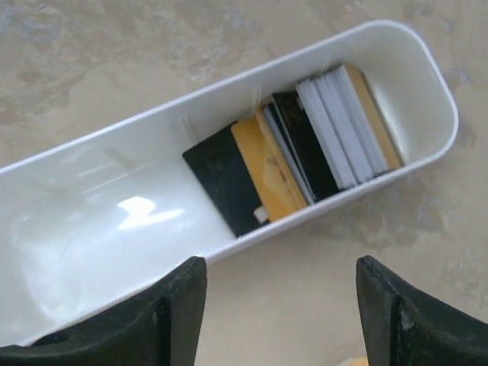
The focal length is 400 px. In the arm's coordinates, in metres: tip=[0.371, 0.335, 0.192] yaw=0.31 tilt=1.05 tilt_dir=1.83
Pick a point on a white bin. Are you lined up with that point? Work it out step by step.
White bin: at (70, 229)
Going straight down, the gripper lands at: (265, 275)
Error right in the picture ≈ -0.153 m
Error up in the picture ≈ 0.035 m
Picture right, in the arm's axes = (cos(yaw), sin(yaw)) = (cos(0.31), sin(0.31)) = (0.952, 0.305)
Picture up, in the arm's axes = (-sin(yaw), cos(yaw)) = (-0.305, 0.952)
Move = error right × picture right + error up × picture up = -0.153 × (0.952, 0.305) + 0.035 × (-0.305, 0.952) = (-0.156, -0.013) m
Goal = tip + move = (0.371, 0.335) + (-0.156, -0.013) = (0.215, 0.322) m
Length of the move = √((-0.156)² + (-0.013)²) = 0.157 m
Lined up (within 0.02 m)? 0.157 ≥ 0.02, so no
